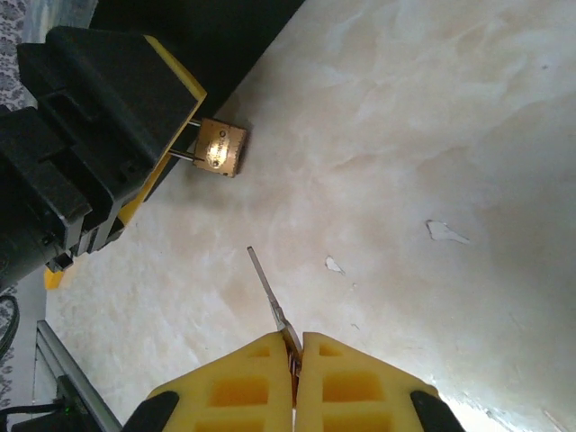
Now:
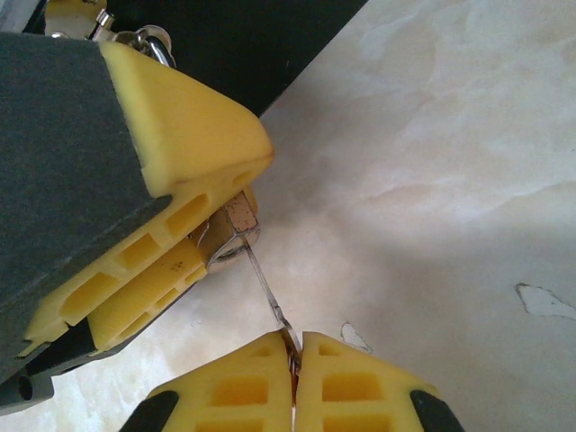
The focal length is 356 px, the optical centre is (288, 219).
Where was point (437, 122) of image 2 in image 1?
[378, 105]
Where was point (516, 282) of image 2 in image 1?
[426, 219]
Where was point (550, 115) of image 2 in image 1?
[447, 96]
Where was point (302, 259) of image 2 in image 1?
[298, 214]
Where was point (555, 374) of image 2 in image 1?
[445, 276]
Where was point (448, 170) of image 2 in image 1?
[386, 142]
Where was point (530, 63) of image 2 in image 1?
[436, 54]
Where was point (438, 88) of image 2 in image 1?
[378, 77]
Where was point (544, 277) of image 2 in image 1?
[441, 214]
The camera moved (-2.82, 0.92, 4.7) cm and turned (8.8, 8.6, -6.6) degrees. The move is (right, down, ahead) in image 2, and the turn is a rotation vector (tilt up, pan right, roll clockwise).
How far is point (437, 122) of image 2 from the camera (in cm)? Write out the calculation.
Same point in image 1: (378, 105)
Lens distortion: small
With the camera's turn undone = (378, 105) rotated by (-8.8, -8.6, 6.6) degrees = (329, 172)
Shift in x = 329 - 437 = -108 px
Pixels from centre = 329 - 288 = 41 px
Depth = (focal length · move right - pixels from centre · move ahead) / shift = (356 · (-2.82) - 41 · 4.7) / (-108) = (-1003.92 - 192.7) / (-108) = -1196.62 / (-108) = 11.1 cm
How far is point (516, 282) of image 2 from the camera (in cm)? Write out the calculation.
Same point in image 1: (426, 219)
Lens distortion: small
With the camera's turn undone = (426, 219) rotated by (-8.8, -8.6, 6.6) degrees = (365, 285)
Shift in x = 365 - 516 = -151 px
Pixels from centre = 365 - 288 = 77 px
Depth = (focal length · move right - pixels from centre · move ahead) / shift = (356 · (-2.82) - 77 · 4.7) / (-151) = (-1003.92 - 361.9) / (-151) = -1365.82 / (-151) = 9.0 cm
